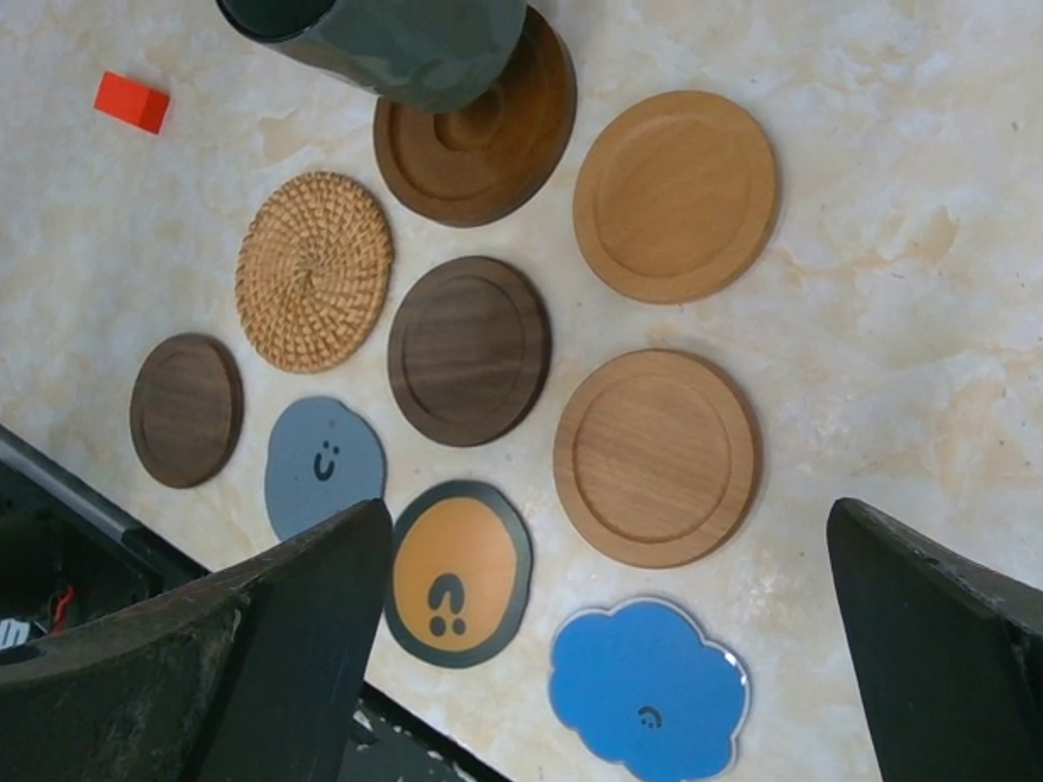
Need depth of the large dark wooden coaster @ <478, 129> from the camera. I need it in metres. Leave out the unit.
0.35
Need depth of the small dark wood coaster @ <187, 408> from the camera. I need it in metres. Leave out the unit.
0.42
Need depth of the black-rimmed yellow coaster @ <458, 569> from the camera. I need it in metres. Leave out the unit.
0.34
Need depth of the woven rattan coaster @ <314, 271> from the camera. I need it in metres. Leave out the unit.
0.38
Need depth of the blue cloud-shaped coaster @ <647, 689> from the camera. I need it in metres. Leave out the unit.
0.30
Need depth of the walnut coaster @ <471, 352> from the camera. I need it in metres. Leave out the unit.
0.34
